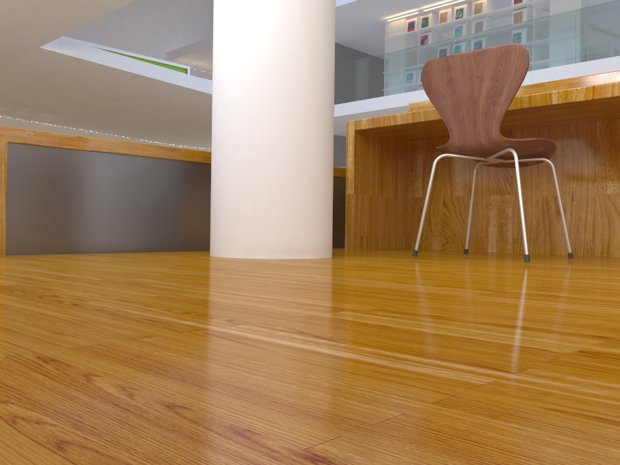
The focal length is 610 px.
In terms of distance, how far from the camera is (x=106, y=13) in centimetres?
727

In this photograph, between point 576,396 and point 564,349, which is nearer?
point 576,396

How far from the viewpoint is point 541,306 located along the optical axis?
0.83 meters

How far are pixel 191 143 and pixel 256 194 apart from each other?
13512 mm

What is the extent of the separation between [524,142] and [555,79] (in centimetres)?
723

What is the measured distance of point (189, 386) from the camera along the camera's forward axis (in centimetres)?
38

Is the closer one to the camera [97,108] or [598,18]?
[598,18]

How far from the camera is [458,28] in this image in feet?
35.5

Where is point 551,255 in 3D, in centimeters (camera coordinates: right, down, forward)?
(99, 9, 254)

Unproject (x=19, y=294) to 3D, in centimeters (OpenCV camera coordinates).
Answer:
(-41, 9, 86)

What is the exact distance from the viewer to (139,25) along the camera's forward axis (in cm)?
1448

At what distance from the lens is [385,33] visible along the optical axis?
1190 cm

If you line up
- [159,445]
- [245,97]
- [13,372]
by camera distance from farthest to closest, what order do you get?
[245,97], [13,372], [159,445]

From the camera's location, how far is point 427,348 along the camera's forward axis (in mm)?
521

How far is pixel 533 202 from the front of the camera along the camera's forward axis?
2714mm

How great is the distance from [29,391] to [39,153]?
1.84 m

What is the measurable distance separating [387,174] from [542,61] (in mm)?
6733

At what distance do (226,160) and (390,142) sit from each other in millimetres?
1251

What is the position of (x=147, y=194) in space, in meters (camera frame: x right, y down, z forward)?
(-0.62, -0.15, 2.32)

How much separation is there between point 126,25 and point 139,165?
1331 cm

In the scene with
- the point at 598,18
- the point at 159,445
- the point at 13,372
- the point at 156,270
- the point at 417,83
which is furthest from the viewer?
the point at 417,83

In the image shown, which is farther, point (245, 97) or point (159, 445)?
point (245, 97)

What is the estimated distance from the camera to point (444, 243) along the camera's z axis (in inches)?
119
